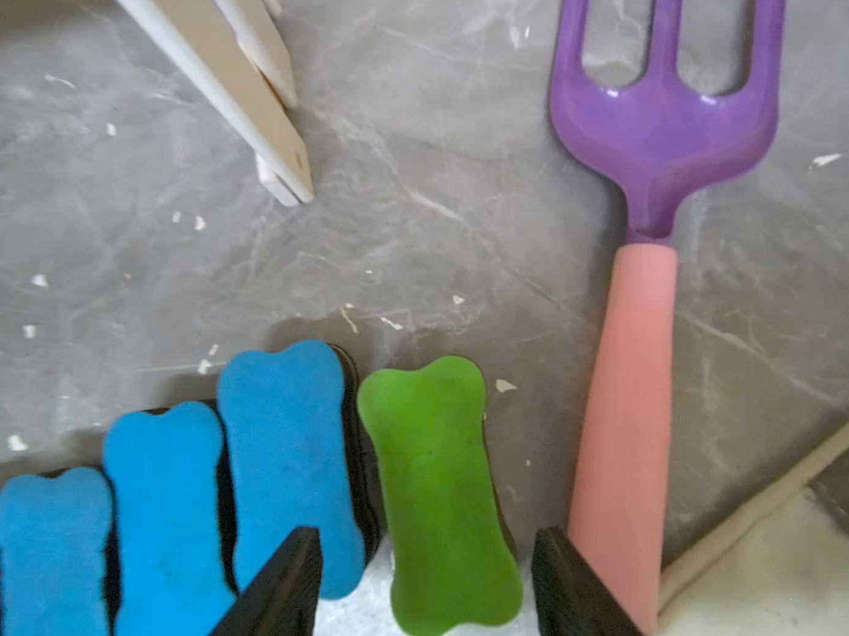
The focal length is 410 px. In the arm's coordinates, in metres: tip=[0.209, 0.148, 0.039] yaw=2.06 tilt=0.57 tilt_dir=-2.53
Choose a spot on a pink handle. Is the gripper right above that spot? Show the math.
Pink handle: pixel (621, 476)
Where the gripper would land: (427, 515)
Gap right in the picture ≈ 0.054 m
Gap up in the picture ≈ 0.011 m
Picture right, in the arm's axes = (cos(yaw), sin(yaw)) = (cos(2.06), sin(2.06)) = (-0.470, 0.883)
Picture up, in the arm's axes = (-sin(yaw), cos(yaw)) = (-0.883, -0.470)
Move = gap right * picture right + gap up * picture up = 0.054 * (-0.470, 0.883) + 0.011 * (-0.883, -0.470) = (-0.035, 0.043) m
Target = tip + move = (0.209, 0.148) + (-0.035, 0.043) = (0.174, 0.191) m
Length of the move = sqrt((-0.035)^2 + 0.043^2) = 0.055 m
Lined up (within 0.02 m)? 0.055 >= 0.02, so no
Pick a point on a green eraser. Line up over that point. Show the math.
Green eraser: pixel (421, 410)
Where the gripper would land: (427, 515)
Gap right in the picture ≈ -0.002 m
Gap up in the picture ≈ 0.027 m
Picture right, in the arm's axes = (cos(yaw), sin(yaw)) = (cos(2.06), sin(2.06)) = (-0.470, 0.883)
Picture up, in the arm's axes = (-sin(yaw), cos(yaw)) = (-0.883, -0.470)
Move = gap right * picture right + gap up * picture up = -0.002 * (-0.470, 0.883) + 0.027 * (-0.883, -0.470) = (-0.023, -0.014) m
Target = tip + move = (0.209, 0.148) + (-0.023, -0.014) = (0.186, 0.134) m
Length of the move = sqrt((-0.023)^2 + (-0.014)^2) = 0.027 m
Lined up before the move (within 0.02 m)? 0.027 >= 0.02, so no
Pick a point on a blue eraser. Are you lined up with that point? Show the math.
Blue eraser: pixel (53, 515)
Where the gripper would land: (427, 515)
Gap right in the picture ≈ -0.117 m
Gap up in the picture ≈ -0.005 m
Picture right, in the arm's axes = (cos(yaw), sin(yaw)) = (cos(2.06), sin(2.06)) = (-0.470, 0.883)
Picture up, in the arm's axes = (-sin(yaw), cos(yaw)) = (-0.883, -0.470)
Move = gap right * picture right + gap up * picture up = -0.117 * (-0.470, 0.883) + (-0.005) * (-0.883, -0.470) = (0.059, -0.101) m
Target = tip + move = (0.209, 0.148) + (0.059, -0.101) = (0.268, 0.047) m
Length of the move = sqrt(0.059^2 + (-0.101)^2) = 0.117 m
Lined up (within 0.02 m)? 0.117 >= 0.02, so no
